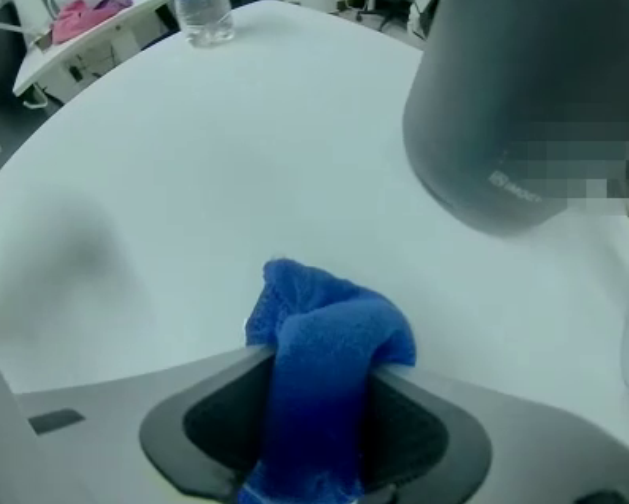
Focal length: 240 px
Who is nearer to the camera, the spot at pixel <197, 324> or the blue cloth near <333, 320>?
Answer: The blue cloth near <333, 320>
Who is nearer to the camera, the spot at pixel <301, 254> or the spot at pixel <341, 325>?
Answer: The spot at pixel <341, 325>
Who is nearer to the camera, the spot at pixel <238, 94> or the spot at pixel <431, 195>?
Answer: The spot at pixel <431, 195>
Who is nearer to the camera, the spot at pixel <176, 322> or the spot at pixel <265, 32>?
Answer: The spot at pixel <176, 322>
